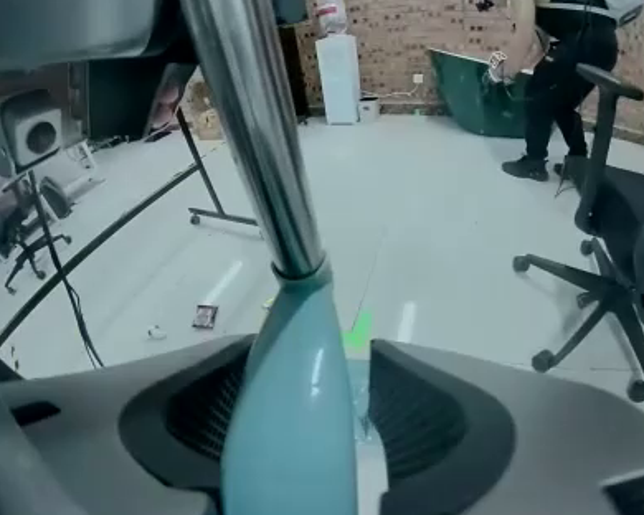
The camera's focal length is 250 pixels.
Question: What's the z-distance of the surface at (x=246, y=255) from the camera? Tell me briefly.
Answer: Relative to the camera, the surface at (x=246, y=255) sits at a depth of 112.4 centimetres.

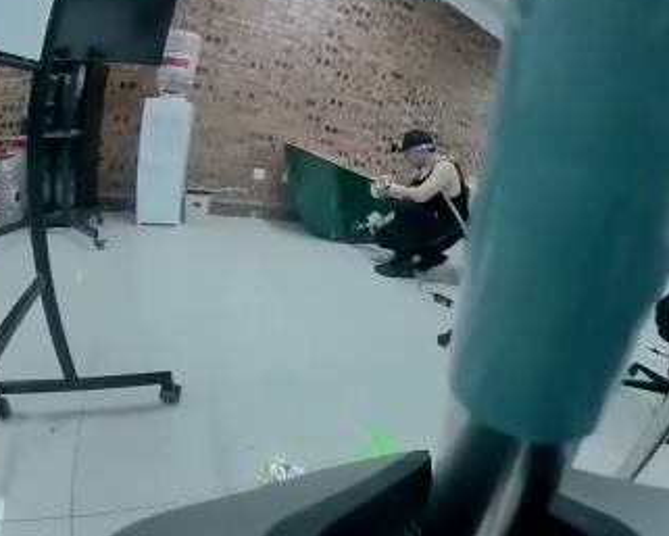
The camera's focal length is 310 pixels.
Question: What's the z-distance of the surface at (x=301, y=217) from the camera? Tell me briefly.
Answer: Relative to the camera, the surface at (x=301, y=217) sits at a depth of 262.5 centimetres.

